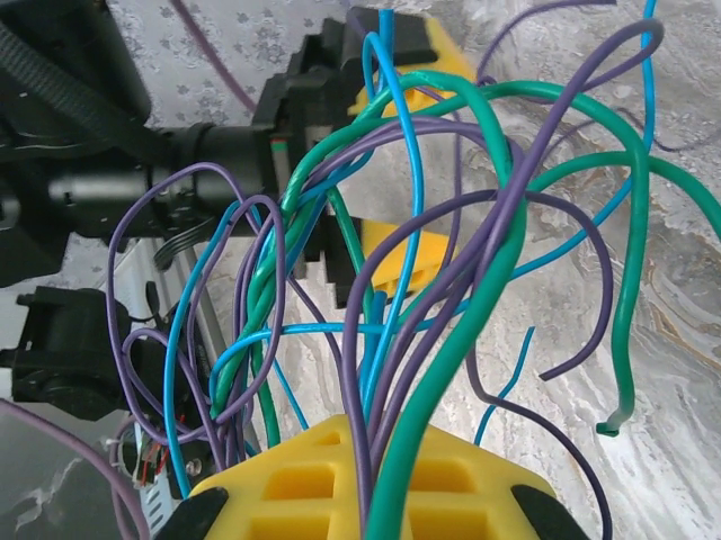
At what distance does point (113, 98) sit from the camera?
0.556ft

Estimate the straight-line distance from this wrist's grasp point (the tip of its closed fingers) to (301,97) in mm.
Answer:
123

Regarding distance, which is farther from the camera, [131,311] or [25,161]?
[131,311]

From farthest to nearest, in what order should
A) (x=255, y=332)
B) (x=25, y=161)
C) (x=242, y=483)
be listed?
1. (x=25, y=161)
2. (x=255, y=332)
3. (x=242, y=483)

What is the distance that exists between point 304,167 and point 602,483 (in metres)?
0.210

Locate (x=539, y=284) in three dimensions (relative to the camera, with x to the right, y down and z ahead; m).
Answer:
(0.107, 0.008, 0.266)

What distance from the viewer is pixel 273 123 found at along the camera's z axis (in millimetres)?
170

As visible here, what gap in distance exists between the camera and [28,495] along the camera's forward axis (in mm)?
438

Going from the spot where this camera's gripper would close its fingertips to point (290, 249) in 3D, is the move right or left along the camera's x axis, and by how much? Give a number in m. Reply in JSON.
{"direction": "left", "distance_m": 0.018}

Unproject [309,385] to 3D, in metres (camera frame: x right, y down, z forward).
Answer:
(-0.041, 0.088, 0.338)

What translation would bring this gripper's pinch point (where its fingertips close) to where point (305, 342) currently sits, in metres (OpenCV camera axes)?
(-0.047, 0.023, 0.265)

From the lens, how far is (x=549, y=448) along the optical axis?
227 millimetres

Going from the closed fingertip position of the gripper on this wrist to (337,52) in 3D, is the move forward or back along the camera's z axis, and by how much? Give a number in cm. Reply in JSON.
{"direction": "forward", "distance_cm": 8.0}

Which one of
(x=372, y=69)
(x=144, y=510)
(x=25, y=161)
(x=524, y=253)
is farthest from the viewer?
(x=144, y=510)

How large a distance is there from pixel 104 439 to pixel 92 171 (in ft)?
1.318

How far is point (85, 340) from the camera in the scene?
31.7 centimetres

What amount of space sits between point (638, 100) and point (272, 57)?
457 millimetres

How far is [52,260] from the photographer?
0.682 ft

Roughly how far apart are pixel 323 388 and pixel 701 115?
296 millimetres

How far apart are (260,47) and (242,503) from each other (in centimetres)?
60.9

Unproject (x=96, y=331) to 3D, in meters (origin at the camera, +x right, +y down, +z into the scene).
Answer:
(-0.198, 0.045, 0.326)

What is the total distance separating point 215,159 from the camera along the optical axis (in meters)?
0.196

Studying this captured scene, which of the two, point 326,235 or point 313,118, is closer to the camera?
point 313,118

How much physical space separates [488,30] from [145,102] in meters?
0.316

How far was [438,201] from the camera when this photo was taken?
0.336 m

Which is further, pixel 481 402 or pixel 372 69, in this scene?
pixel 481 402

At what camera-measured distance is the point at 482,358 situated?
0.878 ft
